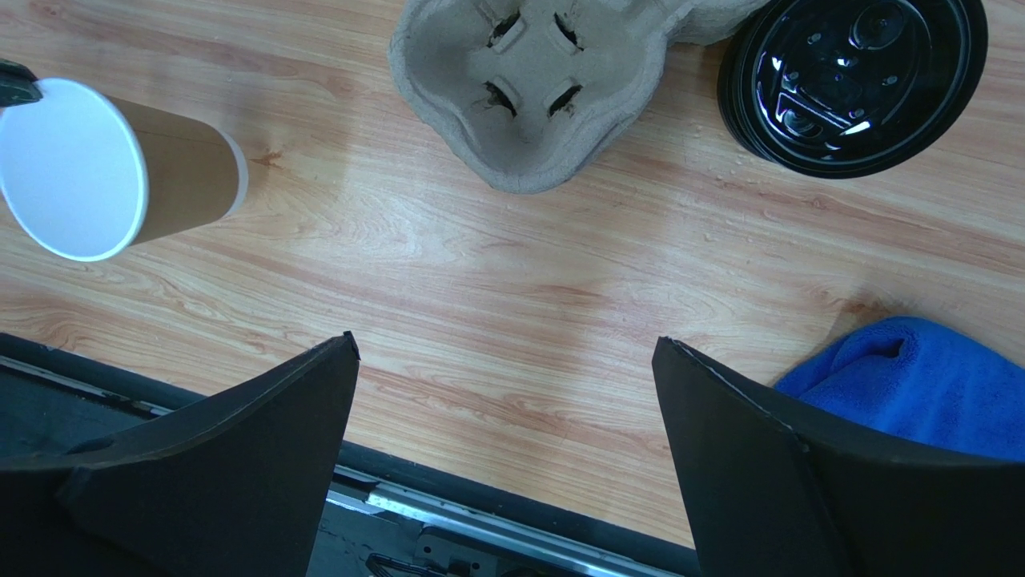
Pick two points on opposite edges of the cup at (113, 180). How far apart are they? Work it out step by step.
True size ≈ 8.5 cm
Opposite edges: (88, 261), (139, 104)
Size in pixels = sqrt((139 - 88)^2 + (261 - 104)^2) = 165 px
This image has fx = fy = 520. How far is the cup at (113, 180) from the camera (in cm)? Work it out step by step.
Depth = focal length * true size / size in pixels = 520 * 8.5 / 165 = 26.8 cm
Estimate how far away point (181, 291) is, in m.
0.405
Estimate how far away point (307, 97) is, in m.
0.351
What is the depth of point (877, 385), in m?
0.281
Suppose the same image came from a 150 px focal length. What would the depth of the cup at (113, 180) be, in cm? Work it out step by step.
Depth = focal length * true size / size in pixels = 150 * 8.5 / 165 = 7.7 cm
